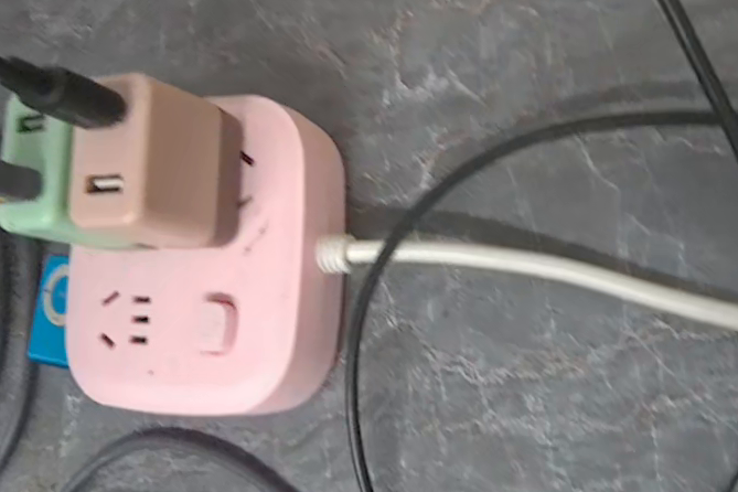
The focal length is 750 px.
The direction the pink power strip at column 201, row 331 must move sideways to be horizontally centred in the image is right.
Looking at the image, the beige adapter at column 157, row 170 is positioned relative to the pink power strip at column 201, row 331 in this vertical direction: up.
